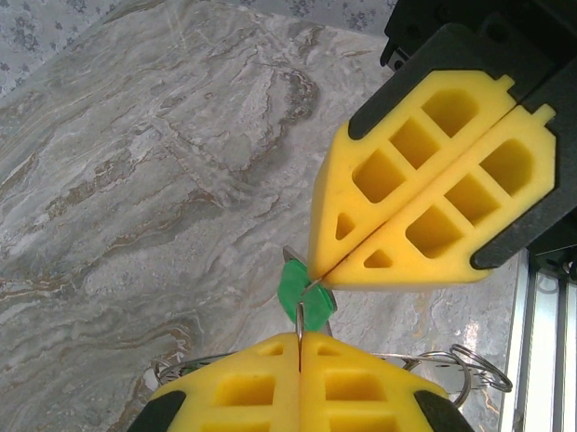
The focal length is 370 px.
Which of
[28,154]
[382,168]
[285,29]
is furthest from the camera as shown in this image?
[285,29]

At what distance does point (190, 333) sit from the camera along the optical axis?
350 millimetres

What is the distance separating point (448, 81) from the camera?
0.087 m

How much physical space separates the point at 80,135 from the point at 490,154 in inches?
20.77

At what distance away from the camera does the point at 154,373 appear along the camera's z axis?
1.086 ft

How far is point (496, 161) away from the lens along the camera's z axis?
9.0cm

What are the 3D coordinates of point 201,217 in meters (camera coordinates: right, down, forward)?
(-0.099, 0.002, 0.418)

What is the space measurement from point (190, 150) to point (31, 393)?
0.303 metres

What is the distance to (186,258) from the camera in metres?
0.391

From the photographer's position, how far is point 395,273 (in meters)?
0.088

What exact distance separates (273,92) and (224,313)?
1.068ft

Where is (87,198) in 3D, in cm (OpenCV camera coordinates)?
(-24.0, -2.1, 43.6)

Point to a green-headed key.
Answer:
(298, 296)

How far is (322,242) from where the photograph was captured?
0.299 feet

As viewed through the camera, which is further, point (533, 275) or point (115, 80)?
point (115, 80)

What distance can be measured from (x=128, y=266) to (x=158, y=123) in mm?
212

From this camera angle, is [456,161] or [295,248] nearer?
[456,161]

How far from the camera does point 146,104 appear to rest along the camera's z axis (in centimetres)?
52.0
